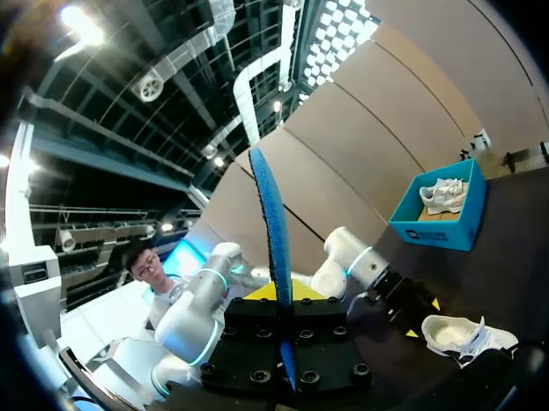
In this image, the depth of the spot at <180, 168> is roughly 6788 millimeters.
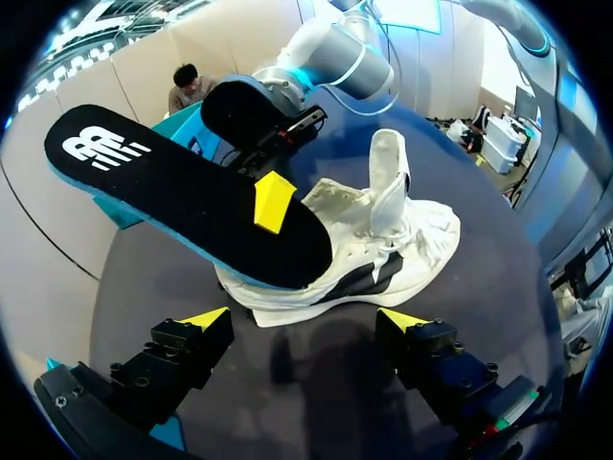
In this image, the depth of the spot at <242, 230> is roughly 123 millimeters.
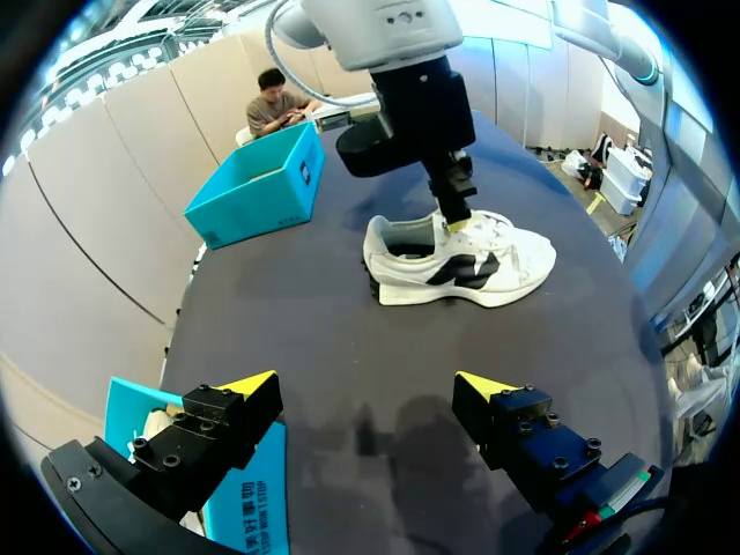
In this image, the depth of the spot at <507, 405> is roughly 64 millimeters.
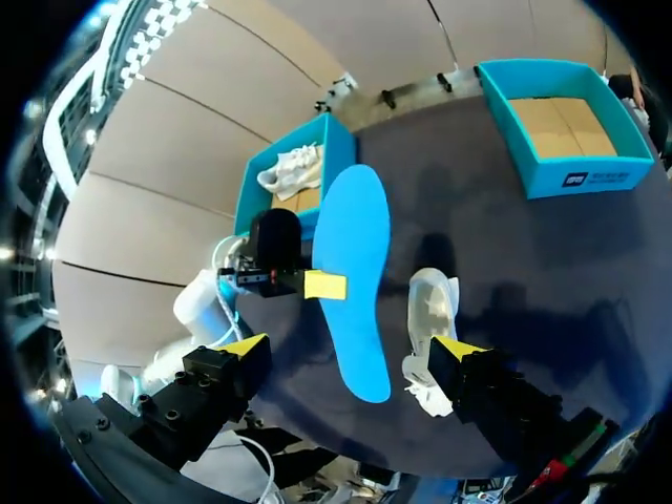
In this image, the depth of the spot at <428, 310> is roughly 353 millimeters.
